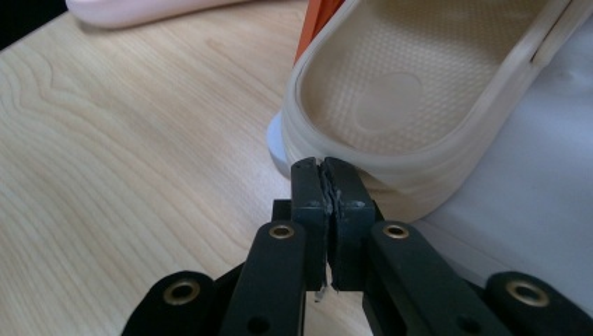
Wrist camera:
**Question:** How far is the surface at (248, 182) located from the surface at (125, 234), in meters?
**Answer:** approx. 0.072 m

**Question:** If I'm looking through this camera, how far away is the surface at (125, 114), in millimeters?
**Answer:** approx. 211 mm

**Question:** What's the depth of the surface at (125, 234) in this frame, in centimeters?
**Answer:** approx. 16.4 cm

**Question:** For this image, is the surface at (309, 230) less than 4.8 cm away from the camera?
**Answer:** no

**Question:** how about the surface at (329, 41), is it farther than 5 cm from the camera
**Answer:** yes

